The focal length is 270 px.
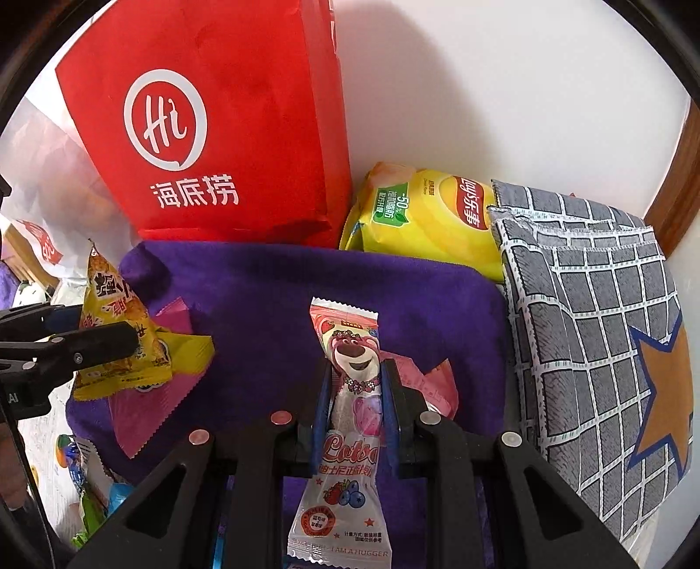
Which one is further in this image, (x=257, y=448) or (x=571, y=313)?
(x=571, y=313)

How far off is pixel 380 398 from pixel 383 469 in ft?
0.248

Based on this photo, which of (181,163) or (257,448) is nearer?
(257,448)

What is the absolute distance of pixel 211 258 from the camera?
8.48 inches

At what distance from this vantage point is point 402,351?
181 mm

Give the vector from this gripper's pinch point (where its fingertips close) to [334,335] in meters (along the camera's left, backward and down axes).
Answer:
(0.011, 0.007, -0.020)

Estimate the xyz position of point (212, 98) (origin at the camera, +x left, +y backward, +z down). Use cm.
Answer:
(8.2, -10.6, -11.4)

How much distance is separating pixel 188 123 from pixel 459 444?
0.211m

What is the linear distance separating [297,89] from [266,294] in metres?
0.157

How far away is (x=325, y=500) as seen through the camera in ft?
0.251

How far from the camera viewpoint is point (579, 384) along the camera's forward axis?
0.128m

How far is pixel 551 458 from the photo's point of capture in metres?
0.098

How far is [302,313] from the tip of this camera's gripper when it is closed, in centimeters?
8.9

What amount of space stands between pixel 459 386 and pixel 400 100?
0.246 m

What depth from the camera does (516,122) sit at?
19.4 cm

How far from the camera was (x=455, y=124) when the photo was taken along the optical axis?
21.3 centimetres

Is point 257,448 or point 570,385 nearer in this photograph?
point 257,448

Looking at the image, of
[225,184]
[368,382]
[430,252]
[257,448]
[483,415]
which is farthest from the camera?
[430,252]

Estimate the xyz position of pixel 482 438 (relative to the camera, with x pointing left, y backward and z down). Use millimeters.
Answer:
(-40, -70, 44)

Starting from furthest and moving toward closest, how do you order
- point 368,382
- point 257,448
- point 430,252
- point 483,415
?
point 430,252, point 483,415, point 368,382, point 257,448

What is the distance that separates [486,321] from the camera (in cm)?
16.5

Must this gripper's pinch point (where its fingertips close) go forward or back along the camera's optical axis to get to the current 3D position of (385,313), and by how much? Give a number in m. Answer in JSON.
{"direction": "forward", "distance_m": 0.067}

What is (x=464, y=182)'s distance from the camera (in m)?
0.225

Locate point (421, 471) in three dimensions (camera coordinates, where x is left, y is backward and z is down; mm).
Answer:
(-19, -66, 51)

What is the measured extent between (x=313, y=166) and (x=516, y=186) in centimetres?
18.5

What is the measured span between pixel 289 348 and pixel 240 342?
0.041 metres

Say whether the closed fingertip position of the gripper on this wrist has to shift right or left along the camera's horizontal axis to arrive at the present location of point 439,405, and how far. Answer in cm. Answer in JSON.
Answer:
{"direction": "right", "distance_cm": 4.0}
